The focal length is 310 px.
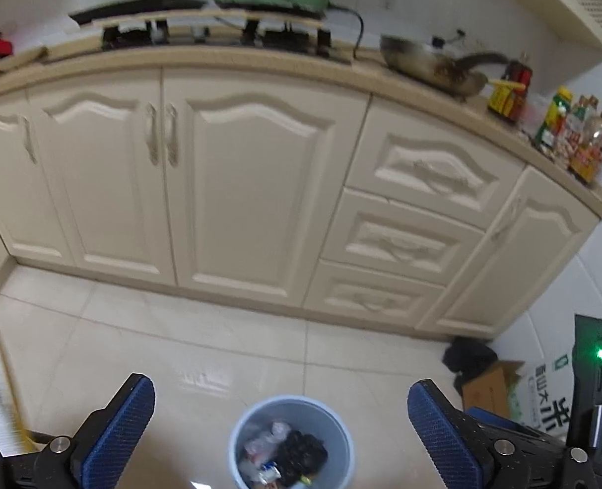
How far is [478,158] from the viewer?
488mm

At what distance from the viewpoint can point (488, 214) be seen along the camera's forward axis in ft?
1.825

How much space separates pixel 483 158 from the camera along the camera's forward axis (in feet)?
1.595

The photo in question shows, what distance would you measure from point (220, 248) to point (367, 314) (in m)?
0.397

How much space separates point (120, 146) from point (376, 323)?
2.446 ft

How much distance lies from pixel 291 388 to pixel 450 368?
50.3cm

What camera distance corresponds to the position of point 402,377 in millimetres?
807

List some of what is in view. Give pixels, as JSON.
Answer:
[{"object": "pan", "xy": [433, 66]}, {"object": "pale blue round trash bin", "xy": [246, 424]}, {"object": "black bag", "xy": [301, 456]}]

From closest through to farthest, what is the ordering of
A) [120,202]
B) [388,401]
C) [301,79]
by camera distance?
[301,79] → [120,202] → [388,401]

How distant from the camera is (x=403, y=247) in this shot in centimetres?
63.6

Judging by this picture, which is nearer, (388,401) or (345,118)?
(345,118)

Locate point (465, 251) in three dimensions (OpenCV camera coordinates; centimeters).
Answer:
(35.4, 0.4, 62.3)

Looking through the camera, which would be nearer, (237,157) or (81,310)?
(237,157)

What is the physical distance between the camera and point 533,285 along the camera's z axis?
668 millimetres

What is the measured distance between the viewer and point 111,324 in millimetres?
734

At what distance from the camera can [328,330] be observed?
87.5cm

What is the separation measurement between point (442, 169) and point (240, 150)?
0.349 meters

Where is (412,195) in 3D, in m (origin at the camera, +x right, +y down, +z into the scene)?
(0.204, -0.094, 0.555)
